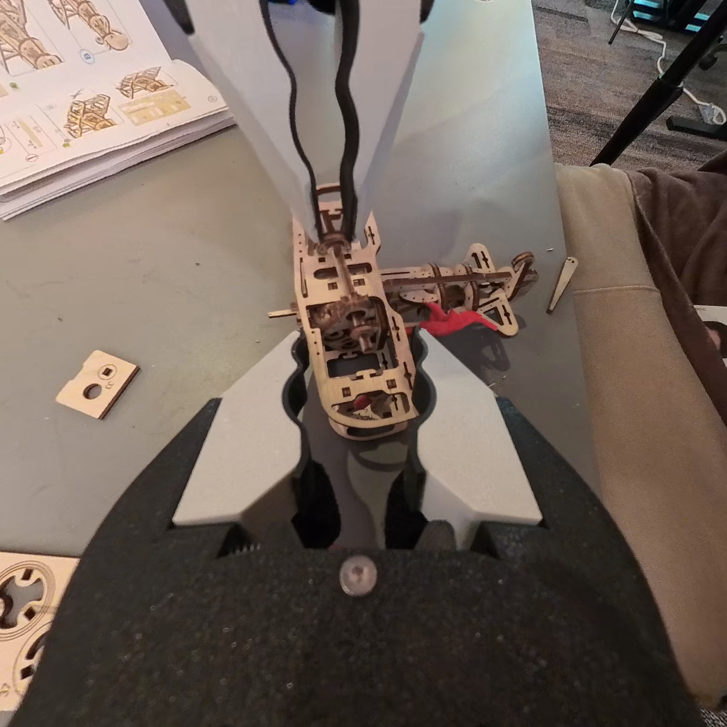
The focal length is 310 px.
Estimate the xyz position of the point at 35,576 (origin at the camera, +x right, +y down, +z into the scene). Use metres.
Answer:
(-0.131, 0.085, 0.122)

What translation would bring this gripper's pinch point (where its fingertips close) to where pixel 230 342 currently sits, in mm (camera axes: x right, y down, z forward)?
(-74, 2, 18)

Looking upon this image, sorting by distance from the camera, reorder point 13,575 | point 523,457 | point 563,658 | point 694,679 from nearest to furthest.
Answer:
point 563,658 < point 523,457 < point 13,575 < point 694,679

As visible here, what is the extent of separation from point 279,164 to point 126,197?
164 mm

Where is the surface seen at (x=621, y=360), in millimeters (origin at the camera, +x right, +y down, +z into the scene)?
(175, -2, 207)

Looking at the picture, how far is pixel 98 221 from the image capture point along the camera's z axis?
0.625 feet

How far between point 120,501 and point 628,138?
2.387 feet

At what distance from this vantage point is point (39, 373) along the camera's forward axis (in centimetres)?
15.3

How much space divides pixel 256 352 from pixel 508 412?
0.433 feet

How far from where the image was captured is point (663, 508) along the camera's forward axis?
17.3cm

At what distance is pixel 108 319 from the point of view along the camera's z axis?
168mm

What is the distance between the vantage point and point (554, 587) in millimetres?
52

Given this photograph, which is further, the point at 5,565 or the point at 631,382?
the point at 631,382

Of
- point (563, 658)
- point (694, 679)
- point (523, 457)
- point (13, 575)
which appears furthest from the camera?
point (694, 679)

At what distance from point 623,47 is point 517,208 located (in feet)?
8.569

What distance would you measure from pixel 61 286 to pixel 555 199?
1.117 feet

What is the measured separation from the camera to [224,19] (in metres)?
0.079

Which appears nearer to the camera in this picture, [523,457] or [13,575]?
[523,457]

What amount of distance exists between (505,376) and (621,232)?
191mm

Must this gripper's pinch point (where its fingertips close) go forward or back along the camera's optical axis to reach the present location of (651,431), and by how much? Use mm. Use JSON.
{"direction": "forward", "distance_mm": 36}

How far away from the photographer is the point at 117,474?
0.462 ft

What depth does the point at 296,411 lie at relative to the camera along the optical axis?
10.4 cm

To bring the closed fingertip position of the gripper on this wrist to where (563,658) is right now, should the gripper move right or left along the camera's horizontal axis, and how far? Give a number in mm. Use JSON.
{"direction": "right", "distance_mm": 27}

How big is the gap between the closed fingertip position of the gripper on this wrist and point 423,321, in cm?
3.4

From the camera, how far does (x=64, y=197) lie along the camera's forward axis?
194 mm

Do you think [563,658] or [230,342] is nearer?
[563,658]

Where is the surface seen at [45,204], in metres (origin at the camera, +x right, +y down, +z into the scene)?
(-0.199, -0.100, 0.191)
